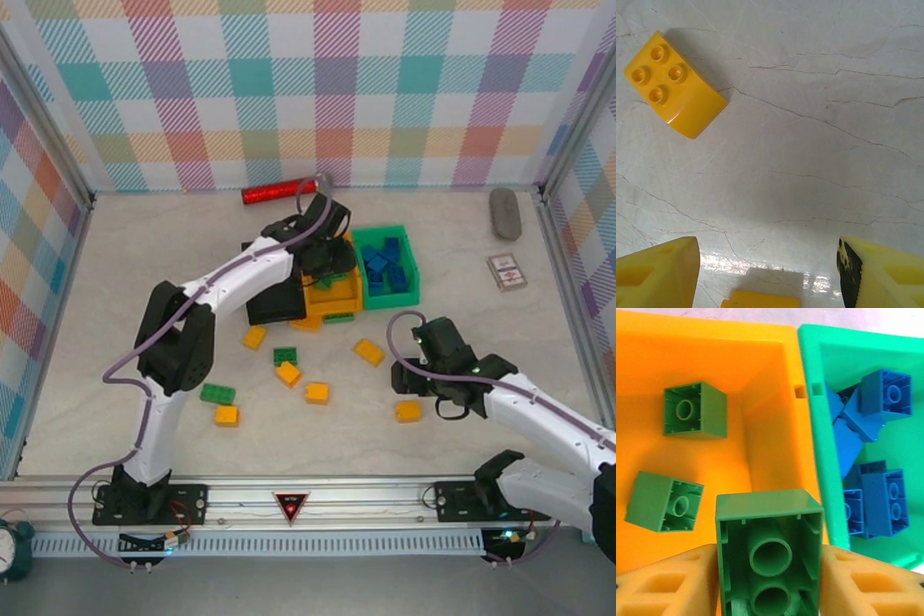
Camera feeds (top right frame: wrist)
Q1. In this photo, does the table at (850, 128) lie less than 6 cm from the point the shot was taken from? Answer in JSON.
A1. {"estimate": false}

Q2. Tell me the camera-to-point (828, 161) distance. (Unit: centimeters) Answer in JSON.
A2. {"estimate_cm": 13.9}

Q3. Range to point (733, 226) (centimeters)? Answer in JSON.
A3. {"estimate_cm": 14.8}

